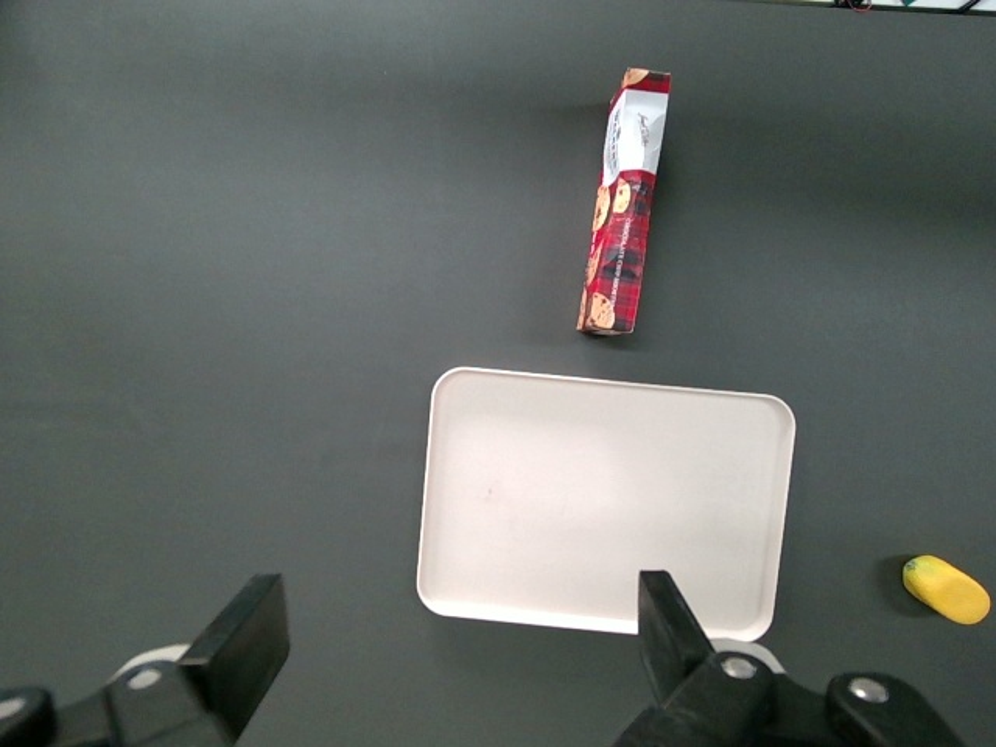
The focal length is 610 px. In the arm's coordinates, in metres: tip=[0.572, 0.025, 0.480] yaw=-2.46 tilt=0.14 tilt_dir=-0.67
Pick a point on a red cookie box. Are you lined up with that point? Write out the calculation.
Red cookie box: at (626, 204)
Spot straight below the gripper: (502, 420)
Error right in the picture ≈ 0.114 m
Error up in the picture ≈ 0.196 m
Picture right, in the arm's axes = (cos(yaw), sin(yaw)) = (cos(-2.46), sin(-2.46)) = (-0.777, -0.630)
Picture up, in the arm's axes = (-sin(yaw), cos(yaw)) = (0.630, -0.777)
Move = error right · picture right + error up · picture up = 0.114 · (-0.777, -0.630) + 0.196 · (0.630, -0.777) = (0.035, -0.224) m
Target = tip + move = (0.572, 0.025) + (0.035, -0.224) = (0.607, -0.199) m
Length of the move = √(0.035² + (-0.224)²) = 0.227 m
Lined up (within 0.02 m)? 0.227 ≥ 0.02, so no
